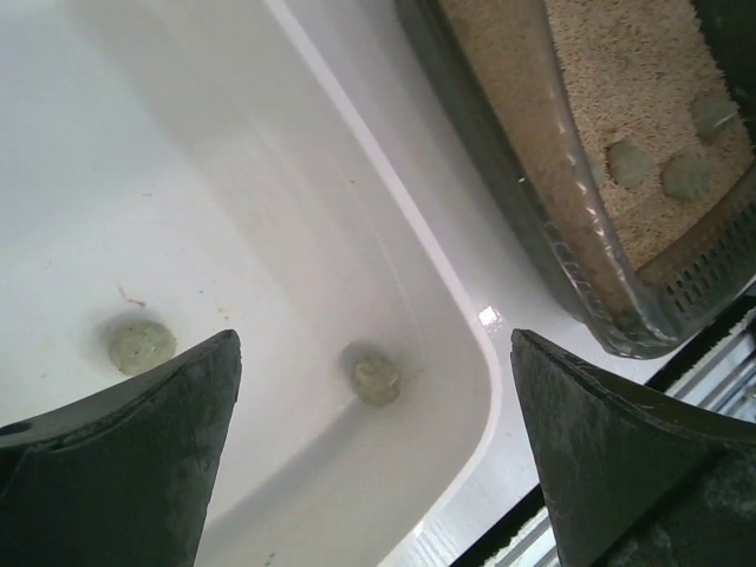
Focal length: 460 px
how much further does the gripper need to advance to be level with the litter box at [642, 307]
(in cm) Just the number.

9.1

How far must the arm move sideways so the gripper is aligned with the litter box at [642, 307], in cm? Just the number. Positive means right.

16.7

